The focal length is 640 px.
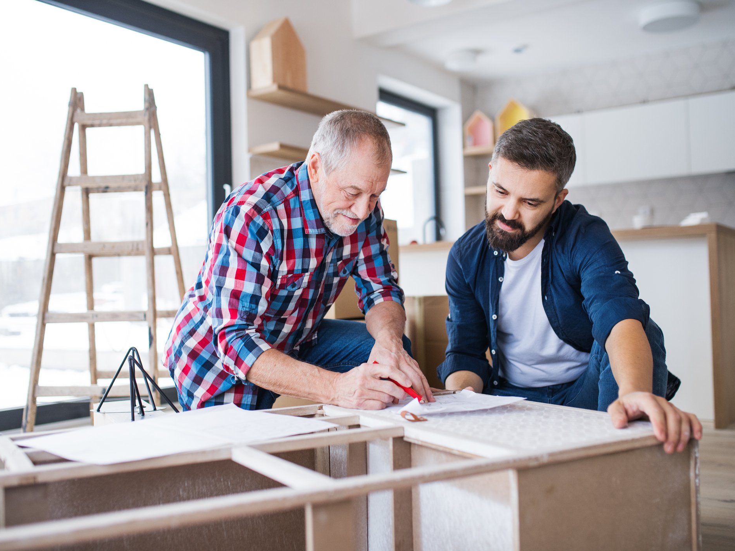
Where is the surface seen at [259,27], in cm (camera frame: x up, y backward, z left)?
(136, -349, 59)

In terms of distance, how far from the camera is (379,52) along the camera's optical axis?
4.52 meters

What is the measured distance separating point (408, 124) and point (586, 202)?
1.64 m

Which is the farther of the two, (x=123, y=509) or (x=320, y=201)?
(x=320, y=201)

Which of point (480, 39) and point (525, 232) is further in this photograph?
point (480, 39)

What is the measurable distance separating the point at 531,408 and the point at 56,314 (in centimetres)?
184

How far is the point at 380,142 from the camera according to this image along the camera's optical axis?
1337 millimetres

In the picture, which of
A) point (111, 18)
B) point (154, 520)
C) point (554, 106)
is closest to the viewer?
point (154, 520)

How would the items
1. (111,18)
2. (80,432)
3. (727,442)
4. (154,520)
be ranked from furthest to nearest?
(111,18) → (727,442) → (80,432) → (154,520)

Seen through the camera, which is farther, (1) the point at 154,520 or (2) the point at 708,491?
(2) the point at 708,491

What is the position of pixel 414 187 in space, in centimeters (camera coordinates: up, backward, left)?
(75, -546, -40)

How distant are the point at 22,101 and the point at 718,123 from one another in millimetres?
4413

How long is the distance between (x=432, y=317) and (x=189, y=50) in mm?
2129

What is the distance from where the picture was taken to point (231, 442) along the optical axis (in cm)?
79

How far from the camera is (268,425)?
3.01 ft

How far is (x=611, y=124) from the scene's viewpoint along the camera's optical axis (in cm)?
497

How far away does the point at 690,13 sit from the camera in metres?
3.98

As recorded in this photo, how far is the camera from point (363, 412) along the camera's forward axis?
3.39 feet

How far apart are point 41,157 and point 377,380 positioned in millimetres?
2228

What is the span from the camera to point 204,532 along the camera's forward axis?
108 centimetres

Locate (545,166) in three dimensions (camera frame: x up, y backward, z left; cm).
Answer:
(23, -136, -38)

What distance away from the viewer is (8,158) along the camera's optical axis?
2571 mm

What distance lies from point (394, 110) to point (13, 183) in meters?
3.21
